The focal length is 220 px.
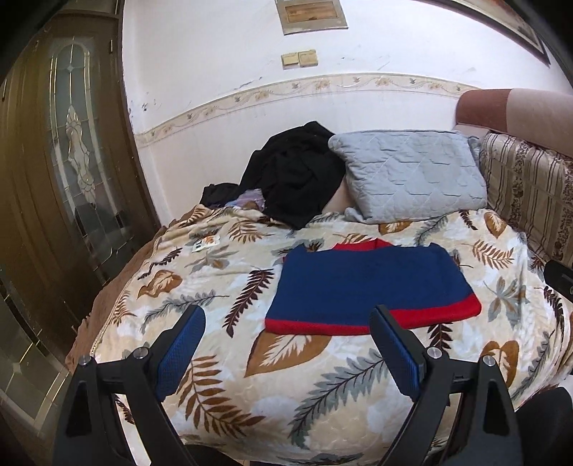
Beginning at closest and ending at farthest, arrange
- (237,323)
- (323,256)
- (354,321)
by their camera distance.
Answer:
(354,321) < (237,323) < (323,256)

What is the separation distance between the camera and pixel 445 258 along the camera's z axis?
0.400 meters

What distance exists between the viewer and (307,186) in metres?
0.754

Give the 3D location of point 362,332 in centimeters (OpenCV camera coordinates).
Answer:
(12.9, 14.3, 33.1)

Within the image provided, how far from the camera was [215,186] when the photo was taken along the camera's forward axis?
1.129m

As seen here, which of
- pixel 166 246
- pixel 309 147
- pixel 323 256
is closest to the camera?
pixel 323 256

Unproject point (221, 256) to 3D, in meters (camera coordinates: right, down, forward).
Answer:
(-0.192, 0.029, 0.635)

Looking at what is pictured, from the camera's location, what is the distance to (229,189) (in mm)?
1072

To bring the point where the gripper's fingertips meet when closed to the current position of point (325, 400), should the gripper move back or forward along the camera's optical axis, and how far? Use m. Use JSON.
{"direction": "forward", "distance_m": 0.115}

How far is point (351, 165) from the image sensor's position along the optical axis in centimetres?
67.9

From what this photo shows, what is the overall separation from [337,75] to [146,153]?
3.894ft

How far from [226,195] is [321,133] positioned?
21.00 inches

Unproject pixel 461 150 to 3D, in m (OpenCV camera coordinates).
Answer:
(0.693, -0.377, 0.594)

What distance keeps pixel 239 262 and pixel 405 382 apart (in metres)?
0.555

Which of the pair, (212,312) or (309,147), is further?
(309,147)

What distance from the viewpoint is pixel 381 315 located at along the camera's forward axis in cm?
9.5

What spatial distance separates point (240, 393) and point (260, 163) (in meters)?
0.888

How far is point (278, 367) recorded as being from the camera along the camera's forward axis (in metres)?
0.305

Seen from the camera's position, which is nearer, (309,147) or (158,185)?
(309,147)

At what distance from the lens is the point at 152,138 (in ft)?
3.520

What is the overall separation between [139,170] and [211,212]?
0.678 meters

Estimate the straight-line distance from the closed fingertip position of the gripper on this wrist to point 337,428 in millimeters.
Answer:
228

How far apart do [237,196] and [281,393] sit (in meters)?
0.880

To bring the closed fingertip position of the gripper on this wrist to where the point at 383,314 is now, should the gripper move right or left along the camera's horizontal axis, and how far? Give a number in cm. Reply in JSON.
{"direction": "right", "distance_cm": 4.7}

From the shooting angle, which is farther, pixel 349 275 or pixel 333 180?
pixel 333 180

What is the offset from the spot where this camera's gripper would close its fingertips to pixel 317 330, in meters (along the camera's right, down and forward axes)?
(0.053, 0.106, 0.217)

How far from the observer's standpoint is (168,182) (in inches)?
47.94
